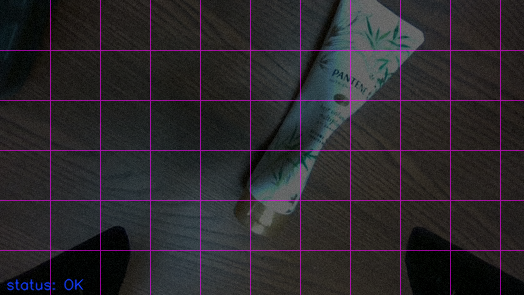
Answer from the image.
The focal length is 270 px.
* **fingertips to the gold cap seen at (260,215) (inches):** 5
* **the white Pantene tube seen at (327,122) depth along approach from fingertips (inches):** 5
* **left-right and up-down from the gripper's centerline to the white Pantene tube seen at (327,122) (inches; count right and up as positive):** [2, 0]
